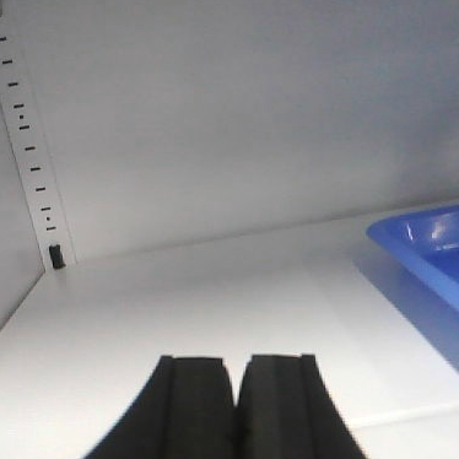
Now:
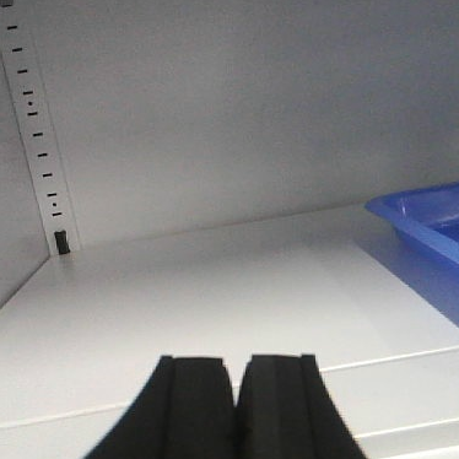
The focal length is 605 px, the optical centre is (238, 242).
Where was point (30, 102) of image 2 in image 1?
[21, 116]
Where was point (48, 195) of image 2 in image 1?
[42, 209]
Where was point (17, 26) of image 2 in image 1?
[7, 37]
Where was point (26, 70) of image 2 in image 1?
[17, 83]
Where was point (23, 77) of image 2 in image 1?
[14, 90]
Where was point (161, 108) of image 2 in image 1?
[156, 120]
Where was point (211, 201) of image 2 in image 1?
[207, 214]
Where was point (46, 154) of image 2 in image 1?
[38, 168]
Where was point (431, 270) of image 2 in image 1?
[433, 305]
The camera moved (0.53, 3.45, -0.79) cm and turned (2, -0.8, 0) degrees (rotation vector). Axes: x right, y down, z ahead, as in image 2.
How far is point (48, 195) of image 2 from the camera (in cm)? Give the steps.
In image 1: (42, 209)
Lens distortion: small
With the camera's turn undone = (42, 209) rotated by (-2, 0.8, 0) degrees = (52, 230)
Disparity in y = 230 - 195 = 35 px
Pixels from centre = 230 - 242 = -12 px
Depth = (focal length × move down - pixels from centre × move ahead) / disparity = (605 × 3.45 - (-12) × (-0.79)) / 35 = (2087.25 - 9.48) / 35 = 2077.77 / 35 = 59.4 cm
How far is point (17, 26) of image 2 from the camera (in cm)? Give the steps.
In image 1: (7, 37)
Lens distortion: small
With the camera's turn undone = (7, 37) rotated by (-2, 0.8, 0) degrees = (19, 61)
Disparity in y = 61 - 26 = 35 px
Pixels from centre = 61 - 242 = -181 px
Depth = (focal length × move down - pixels from centre × move ahead) / disparity = (605 × 3.45 - (-181) × (-0.79)) / 35 = (2087.25 - 142.99) / 35 = 1944.26 / 35 = 55.6 cm
